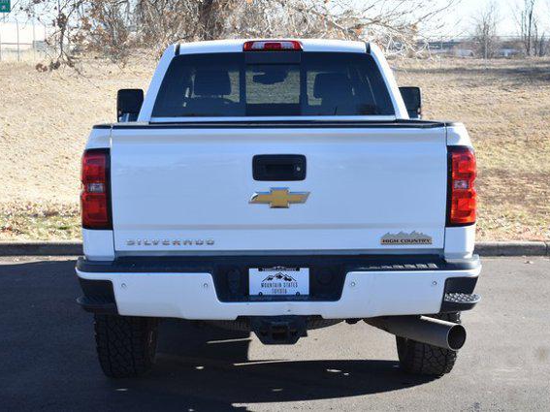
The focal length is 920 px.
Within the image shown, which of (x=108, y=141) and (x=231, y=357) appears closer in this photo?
(x=108, y=141)

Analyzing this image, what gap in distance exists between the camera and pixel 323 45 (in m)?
6.62

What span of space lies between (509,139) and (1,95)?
1563 cm

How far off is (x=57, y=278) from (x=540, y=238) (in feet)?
18.0

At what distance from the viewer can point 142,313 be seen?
4.91m

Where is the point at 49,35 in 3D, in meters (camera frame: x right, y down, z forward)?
(-3.32, -2.52, 13.55)

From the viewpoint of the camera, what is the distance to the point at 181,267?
189 inches

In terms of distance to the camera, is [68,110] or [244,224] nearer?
[244,224]

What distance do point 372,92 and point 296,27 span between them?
673cm

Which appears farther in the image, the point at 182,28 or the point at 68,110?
the point at 68,110

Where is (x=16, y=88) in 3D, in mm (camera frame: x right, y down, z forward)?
(-8487, -3861, 30192)

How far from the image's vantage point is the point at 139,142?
15.7 ft

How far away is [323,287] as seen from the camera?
16.2ft

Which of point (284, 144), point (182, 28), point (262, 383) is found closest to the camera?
point (284, 144)

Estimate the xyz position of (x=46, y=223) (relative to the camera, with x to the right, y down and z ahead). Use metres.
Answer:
(-2.94, 0.22, 11.80)

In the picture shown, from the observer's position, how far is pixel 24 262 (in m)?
10.0

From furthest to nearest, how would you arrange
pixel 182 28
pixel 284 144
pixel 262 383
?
pixel 182 28
pixel 262 383
pixel 284 144

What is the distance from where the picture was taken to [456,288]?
192 inches

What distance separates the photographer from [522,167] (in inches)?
785

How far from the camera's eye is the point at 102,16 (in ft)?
42.5

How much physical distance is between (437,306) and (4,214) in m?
8.99

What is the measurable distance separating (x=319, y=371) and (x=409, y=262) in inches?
57.0

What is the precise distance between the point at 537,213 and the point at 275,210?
9.48 metres
